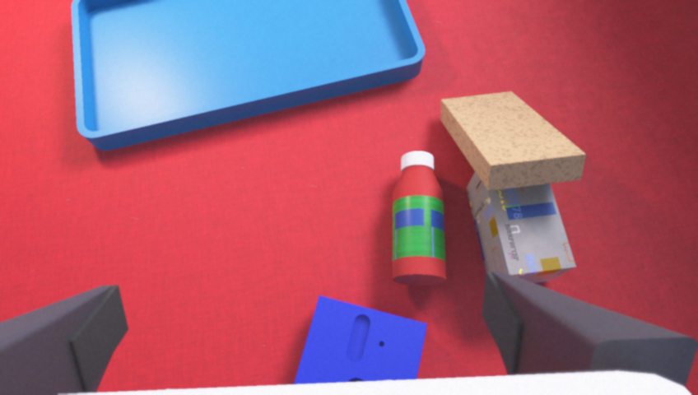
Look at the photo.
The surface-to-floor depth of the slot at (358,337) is 4 millimetres.
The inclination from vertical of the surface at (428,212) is 74°.
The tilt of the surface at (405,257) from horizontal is 37°.
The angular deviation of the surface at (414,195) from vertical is 76°.
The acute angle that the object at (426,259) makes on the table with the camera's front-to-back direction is 6°.
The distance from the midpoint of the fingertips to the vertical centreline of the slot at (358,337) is 19 millimetres.
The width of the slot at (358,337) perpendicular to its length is 13 millimetres.
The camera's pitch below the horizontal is 68°.
